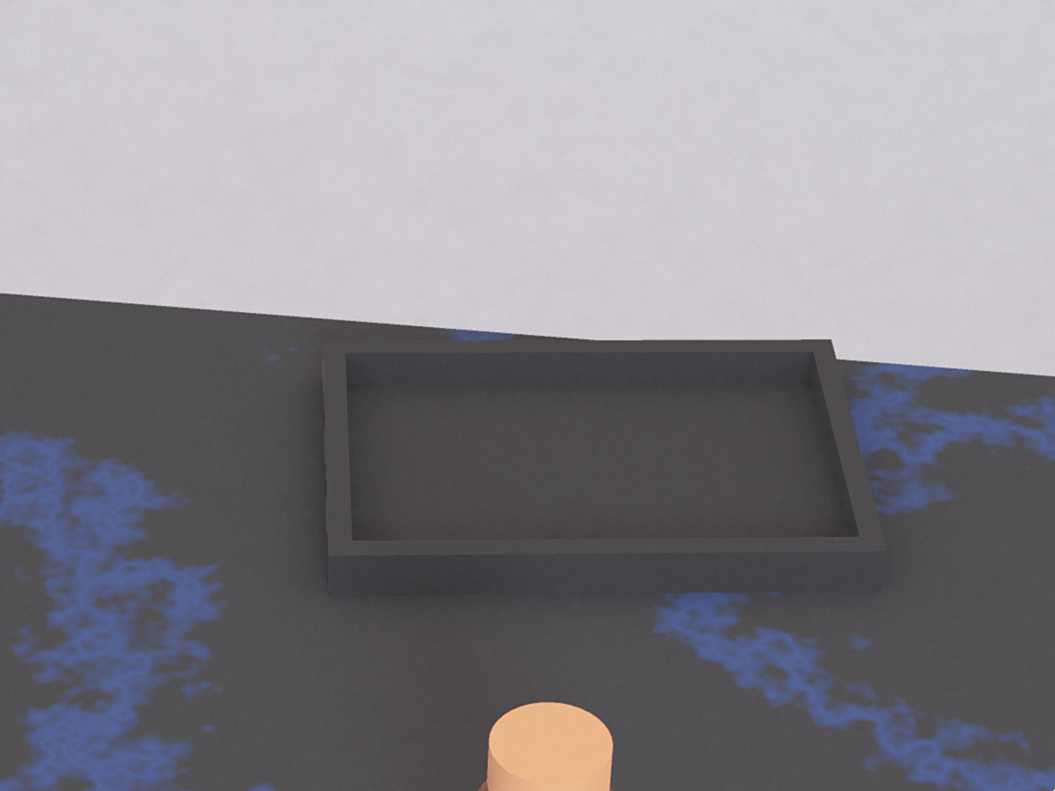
Tell me the distance between the camera and point (796, 198).
=> Approx. 3.0 metres.
Quick one: point (765, 391) or point (650, 157), which is farther out from the camera?
=> Point (650, 157).
What is the depth value of point (569, 206)?
=> Approx. 3.0 metres.
Please compute the straight-line distance between point (653, 414) and point (181, 49).
=> Approx. 2.2 metres.
Measure the straight-line distance from point (796, 198) to point (569, 206).
=> Approx. 0.2 metres.
Camera-to-point (653, 414) range?
=> Approx. 1.0 metres.
please estimate depth for point (181, 49)
=> Approx. 3.2 metres.
